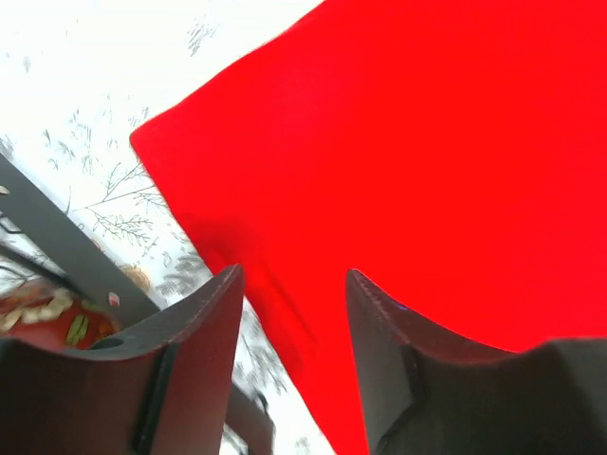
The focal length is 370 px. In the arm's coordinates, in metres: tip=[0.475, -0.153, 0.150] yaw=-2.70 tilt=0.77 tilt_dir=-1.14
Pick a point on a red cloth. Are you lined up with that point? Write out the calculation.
Red cloth: pixel (415, 144)
Going straight down, the gripper lands at: (293, 235)
Offset right in the picture ~ 0.091 m
Offset up in the picture ~ 0.069 m
Picture right, in the arm's axes = (cos(yaw), sin(yaw)) = (cos(-2.70), sin(-2.70)) = (-0.904, -0.427)
Picture up, in the arm's axes = (-sin(yaw), cos(yaw)) = (0.427, -0.904)
Move = offset right * picture right + offset up * picture up = 0.091 * (-0.904, -0.427) + 0.069 * (0.427, -0.904) = (-0.053, -0.101) m
Target = tip + move = (0.475, -0.153) + (-0.053, -0.101) = (0.422, -0.254) m
Length of the move = sqrt((-0.053)**2 + (-0.101)**2) = 0.114 m
Lined up (within 0.02 m)? 0.114 >= 0.02, so no
